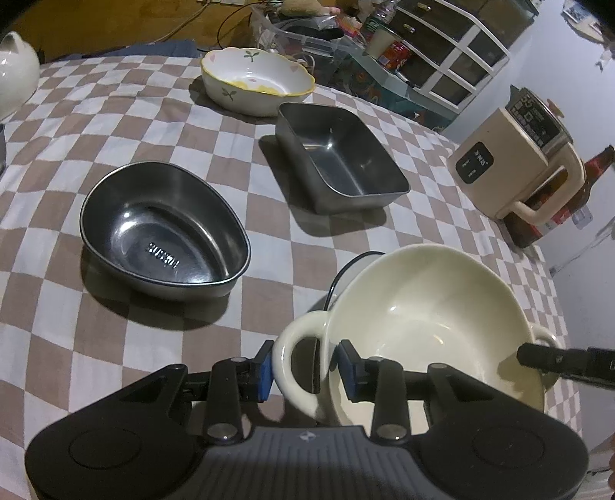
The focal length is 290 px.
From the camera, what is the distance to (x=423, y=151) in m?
0.405

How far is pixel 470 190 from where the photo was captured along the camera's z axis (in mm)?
386

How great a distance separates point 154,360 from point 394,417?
0.474 ft

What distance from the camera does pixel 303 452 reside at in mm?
54

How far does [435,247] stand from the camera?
19.1 centimetres

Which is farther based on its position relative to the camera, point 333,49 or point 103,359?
point 333,49

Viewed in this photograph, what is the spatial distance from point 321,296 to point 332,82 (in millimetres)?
827

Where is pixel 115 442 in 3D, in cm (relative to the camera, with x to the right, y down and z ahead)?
(-4.4, 3.7, 4.8)

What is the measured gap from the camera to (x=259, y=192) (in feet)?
0.785

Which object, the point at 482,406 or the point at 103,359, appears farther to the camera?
the point at 103,359

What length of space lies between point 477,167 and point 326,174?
0.868 feet

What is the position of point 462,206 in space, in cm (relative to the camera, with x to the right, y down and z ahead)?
(23.2, -11.2, 37.2)

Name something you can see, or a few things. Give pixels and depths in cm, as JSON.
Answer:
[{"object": "oval steel bowl", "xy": [162, 231], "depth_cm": 18.6}, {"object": "checkered cloth", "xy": [115, 127], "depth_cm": 21.3}, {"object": "beige kettle", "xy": [519, 162], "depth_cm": 30.8}, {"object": "cream two-handled bowl", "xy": [431, 308], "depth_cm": 21.3}, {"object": "floral ceramic bowl", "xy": [258, 79], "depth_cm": 32.2}, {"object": "rectangular steel dish", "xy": [338, 158], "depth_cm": 30.5}]

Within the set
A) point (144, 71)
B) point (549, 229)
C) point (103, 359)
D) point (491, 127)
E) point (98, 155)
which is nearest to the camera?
point (103, 359)

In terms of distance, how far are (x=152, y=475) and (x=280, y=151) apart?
0.290m

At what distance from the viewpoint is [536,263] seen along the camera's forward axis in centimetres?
42.3

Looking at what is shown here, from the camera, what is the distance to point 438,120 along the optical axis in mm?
716

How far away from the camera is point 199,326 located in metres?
0.173
